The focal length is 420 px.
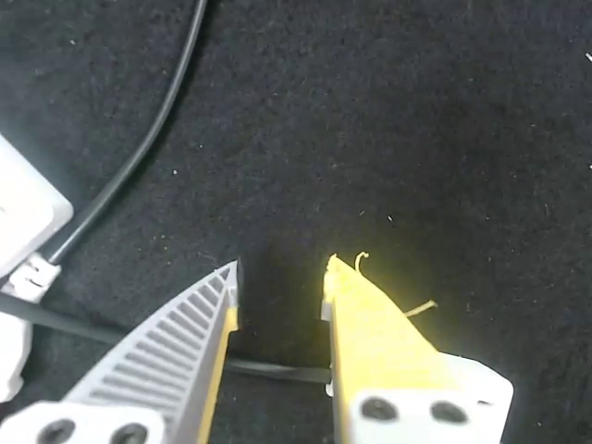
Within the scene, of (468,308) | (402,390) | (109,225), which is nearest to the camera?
(402,390)

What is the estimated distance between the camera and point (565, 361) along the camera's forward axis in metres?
0.156

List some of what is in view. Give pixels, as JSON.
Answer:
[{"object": "thin black cord", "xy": [277, 369]}]

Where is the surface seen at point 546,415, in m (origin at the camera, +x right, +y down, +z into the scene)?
(0.096, 0.074, 0.155)

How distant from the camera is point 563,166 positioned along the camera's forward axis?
0.506 feet

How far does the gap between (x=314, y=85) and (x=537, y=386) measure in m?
0.135

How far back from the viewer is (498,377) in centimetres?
12.8

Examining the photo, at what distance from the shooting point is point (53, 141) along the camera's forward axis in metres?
0.123

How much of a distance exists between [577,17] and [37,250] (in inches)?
7.85

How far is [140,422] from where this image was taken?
6.9 cm

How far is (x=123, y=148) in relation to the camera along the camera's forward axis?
0.127 metres

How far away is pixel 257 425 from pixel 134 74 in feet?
0.383

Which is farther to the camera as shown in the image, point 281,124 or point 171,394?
point 281,124

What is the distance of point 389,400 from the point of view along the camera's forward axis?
7.5cm

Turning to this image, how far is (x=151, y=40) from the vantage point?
0.418ft

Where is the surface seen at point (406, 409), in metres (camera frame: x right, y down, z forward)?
(0.021, 0.033, 0.073)

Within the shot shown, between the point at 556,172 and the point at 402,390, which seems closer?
the point at 402,390
